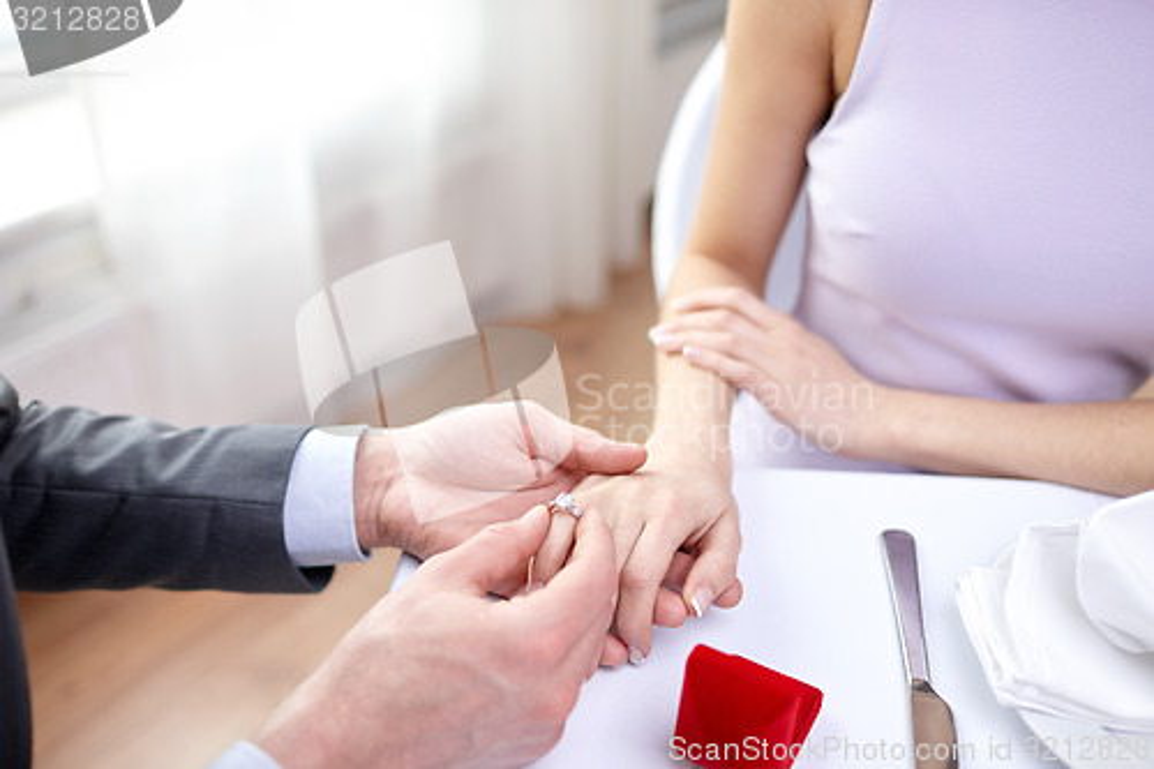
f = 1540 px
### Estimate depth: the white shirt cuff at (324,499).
774 mm.

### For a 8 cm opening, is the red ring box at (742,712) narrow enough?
Yes.

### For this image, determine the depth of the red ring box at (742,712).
599 mm.

